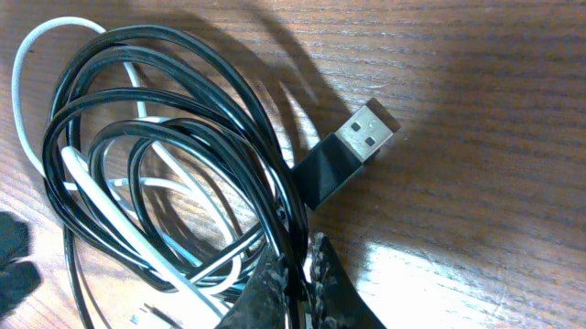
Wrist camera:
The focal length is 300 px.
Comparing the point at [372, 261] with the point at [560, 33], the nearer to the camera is the point at [560, 33].
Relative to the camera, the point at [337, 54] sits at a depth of 8.9cm.
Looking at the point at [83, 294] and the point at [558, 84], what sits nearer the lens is the point at [558, 84].
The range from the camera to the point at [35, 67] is 15.8cm.
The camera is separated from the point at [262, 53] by 10.0cm.
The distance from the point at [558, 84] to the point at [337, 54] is 5.5cm.
